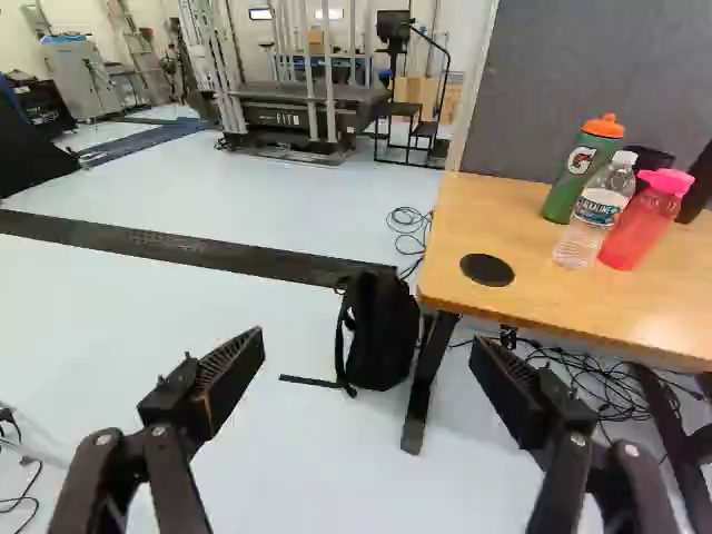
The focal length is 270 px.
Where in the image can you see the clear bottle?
(592,218)

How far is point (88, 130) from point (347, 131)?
4519 mm

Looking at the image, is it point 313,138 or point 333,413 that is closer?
point 333,413

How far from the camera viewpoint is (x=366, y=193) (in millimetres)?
2402

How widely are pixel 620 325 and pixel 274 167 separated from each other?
3.087 m

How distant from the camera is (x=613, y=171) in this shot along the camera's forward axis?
392 millimetres

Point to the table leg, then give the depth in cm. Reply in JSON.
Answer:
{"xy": [423, 384], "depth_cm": 92.7}

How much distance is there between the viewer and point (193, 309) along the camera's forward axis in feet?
4.187

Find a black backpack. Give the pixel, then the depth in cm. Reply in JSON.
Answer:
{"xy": [381, 332], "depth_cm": 86.8}

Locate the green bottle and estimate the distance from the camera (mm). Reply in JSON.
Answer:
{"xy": [577, 169], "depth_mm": 537}

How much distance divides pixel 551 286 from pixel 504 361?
1.229 feet

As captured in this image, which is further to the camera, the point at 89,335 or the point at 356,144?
the point at 356,144

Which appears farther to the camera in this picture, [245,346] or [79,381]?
[79,381]

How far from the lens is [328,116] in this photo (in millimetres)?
2305

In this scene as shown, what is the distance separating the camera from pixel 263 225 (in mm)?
1909

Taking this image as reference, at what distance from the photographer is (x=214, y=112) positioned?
278.5 centimetres

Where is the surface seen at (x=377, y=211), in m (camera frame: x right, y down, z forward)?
(0.093, -0.531, 2.126)

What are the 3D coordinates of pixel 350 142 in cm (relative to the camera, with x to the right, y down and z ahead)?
(-17.9, -160.7, 314.2)

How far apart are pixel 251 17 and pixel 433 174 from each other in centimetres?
465.6

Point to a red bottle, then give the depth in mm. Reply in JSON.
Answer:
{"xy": [640, 228], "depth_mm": 441}

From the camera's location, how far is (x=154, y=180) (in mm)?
2506

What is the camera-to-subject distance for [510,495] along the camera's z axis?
74.3 cm
